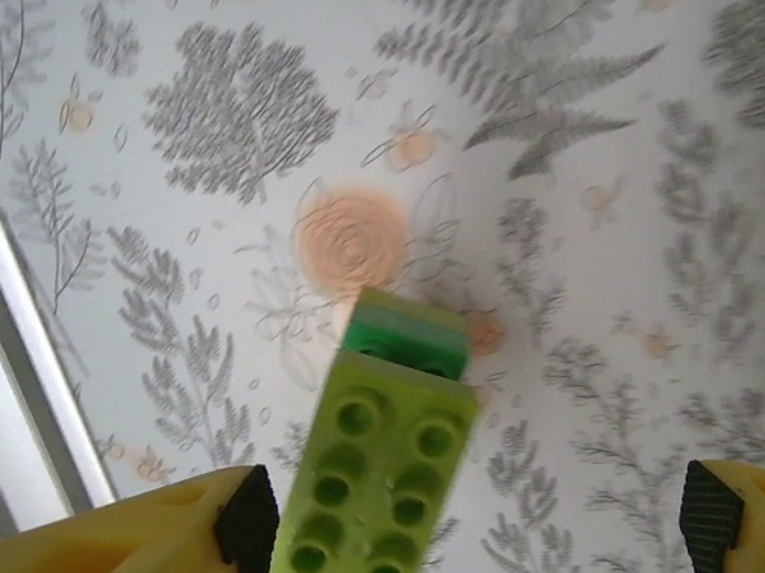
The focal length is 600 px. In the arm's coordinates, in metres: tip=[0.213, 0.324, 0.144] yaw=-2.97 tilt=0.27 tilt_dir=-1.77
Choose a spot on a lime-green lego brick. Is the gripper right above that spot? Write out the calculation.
Lime-green lego brick: at (393, 425)
Where the gripper would land: (465, 418)
Offset right in the picture ≈ -0.014 m
Offset up in the picture ≈ -0.001 m
Picture right, in the arm's axes = (cos(yaw), sin(yaw)) = (cos(-2.97), sin(-2.97)) = (-0.985, -0.171)
Picture up, in the arm's axes = (-sin(yaw), cos(yaw)) = (0.171, -0.985)
Move = offset right × picture right + offset up × picture up = -0.014 × (-0.985, -0.171) + (-0.001) × (0.171, -0.985) = (0.014, 0.003) m
Goal = tip + move = (0.213, 0.324) + (0.014, 0.003) = (0.227, 0.327) m
Distance to move = √(0.014² + 0.003²) = 0.014 m
Lined up (within 0.02 m)? 0.014 < 0.02, so yes
